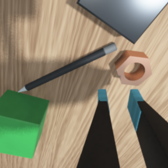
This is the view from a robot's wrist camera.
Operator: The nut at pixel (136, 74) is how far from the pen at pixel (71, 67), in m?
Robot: I get 0.072 m.
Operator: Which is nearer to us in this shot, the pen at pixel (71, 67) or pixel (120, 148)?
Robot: Going with the pen at pixel (71, 67).
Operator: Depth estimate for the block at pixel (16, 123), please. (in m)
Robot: 0.149 m from the camera.
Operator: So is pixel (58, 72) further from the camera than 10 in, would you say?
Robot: no
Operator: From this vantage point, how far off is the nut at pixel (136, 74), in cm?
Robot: Close to 14.7 cm.
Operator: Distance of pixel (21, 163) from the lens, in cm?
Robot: It's 28.5 cm away.
